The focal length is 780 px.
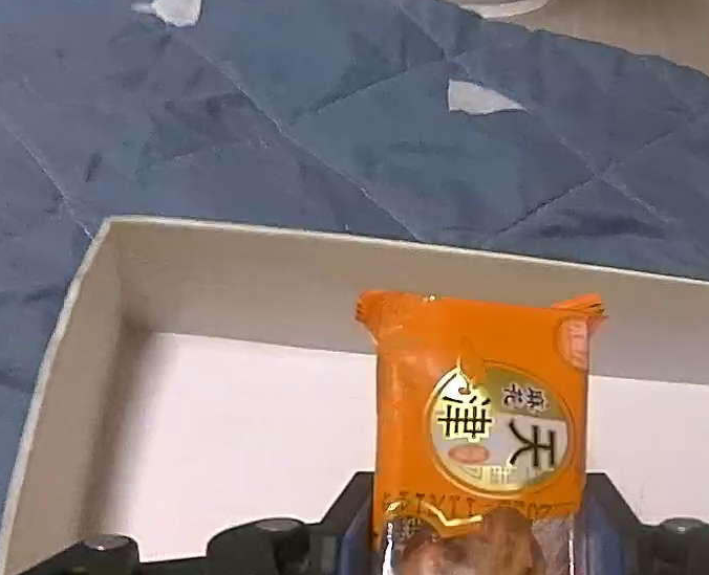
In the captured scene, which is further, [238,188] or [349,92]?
[349,92]

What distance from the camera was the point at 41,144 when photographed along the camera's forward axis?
0.316 meters

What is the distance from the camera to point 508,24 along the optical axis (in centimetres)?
42.1

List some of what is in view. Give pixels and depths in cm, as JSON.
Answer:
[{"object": "orange snack packet", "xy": [477, 435], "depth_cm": 13.2}, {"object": "white tray", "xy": [63, 340], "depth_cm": 20.4}]

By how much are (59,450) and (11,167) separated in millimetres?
155

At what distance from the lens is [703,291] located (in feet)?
0.840

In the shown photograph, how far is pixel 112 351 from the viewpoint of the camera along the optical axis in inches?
9.75

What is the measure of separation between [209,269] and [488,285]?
91 millimetres

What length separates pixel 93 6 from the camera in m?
0.388

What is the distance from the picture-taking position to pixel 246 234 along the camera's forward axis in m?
0.241

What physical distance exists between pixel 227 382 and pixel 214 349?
0.046 ft

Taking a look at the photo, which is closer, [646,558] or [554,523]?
[646,558]

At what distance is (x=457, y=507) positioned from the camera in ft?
0.421

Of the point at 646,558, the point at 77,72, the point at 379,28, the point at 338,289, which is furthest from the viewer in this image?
the point at 379,28

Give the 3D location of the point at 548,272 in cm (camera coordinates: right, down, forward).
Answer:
(6.3, -0.5, 25.1)

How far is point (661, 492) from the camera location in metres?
0.252

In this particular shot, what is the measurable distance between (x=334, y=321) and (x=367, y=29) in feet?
0.635

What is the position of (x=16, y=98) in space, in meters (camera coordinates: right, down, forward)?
(-0.159, -0.086, 0.333)
